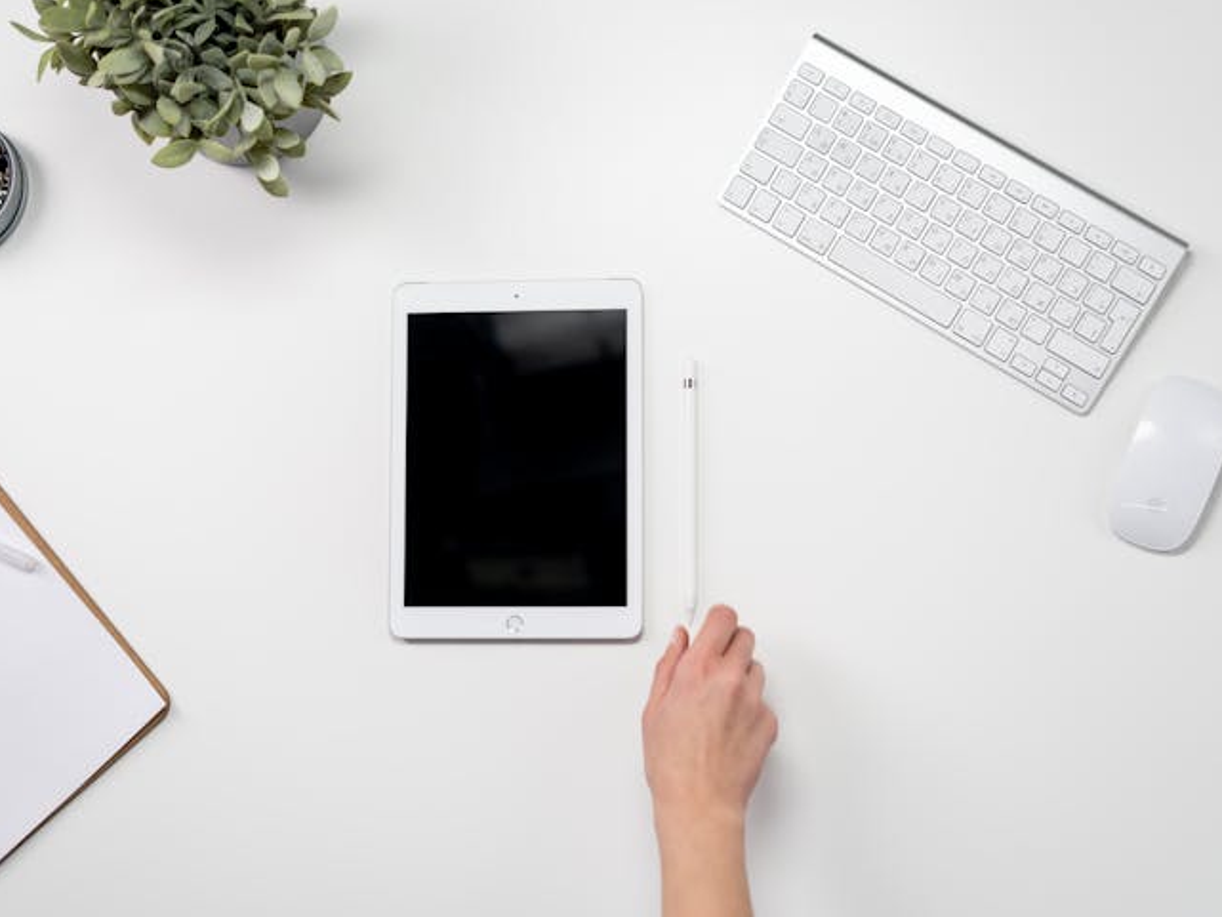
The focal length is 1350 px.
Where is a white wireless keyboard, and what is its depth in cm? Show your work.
Location: (952, 224)
Edge pixels: (769, 121), (1135, 330)
Apparent size = √((1135 − 769)² + (330 − 121)²) = 421 px
Actual size ≈ 28.0 cm
Depth = focal length × actual size ÷ apparent size = 1350 × 28.0 ÷ 421 = 89.8 cm
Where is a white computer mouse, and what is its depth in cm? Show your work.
Location: (1171, 464)
Edge pixels: (1140, 546), (1203, 384)
Apparent size = √((1203 − 1140)² + (546 − 384)²) = 174 px
Actual size ≈ 11.1 cm
Depth = focal length × actual size ÷ apparent size = 1350 × 11.1 ÷ 174 = 86.1 cm
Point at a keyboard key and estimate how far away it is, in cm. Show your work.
Location: (893, 283)
Edge pixels: (834, 246), (954, 317)
Apparent size = √((954 − 834)² + (317 − 246)²) = 139 px
Actual size ≈ 9.2 cm
Depth = focal length × actual size ÷ apparent size = 1350 × 9.2 ÷ 139 = 89.4 cm
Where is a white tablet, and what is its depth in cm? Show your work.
Location: (517, 460)
Edge pixels: (513, 635), (521, 285)
Apparent size = √((521 − 513)² + (635 − 285)²) = 350 px
Actual size ≈ 23.2 cm
Depth = focal length × actual size ÷ apparent size = 1350 × 23.2 ÷ 350 = 89.5 cm
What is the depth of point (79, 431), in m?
0.919
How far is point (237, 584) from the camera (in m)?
0.903
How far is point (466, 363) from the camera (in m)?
0.899
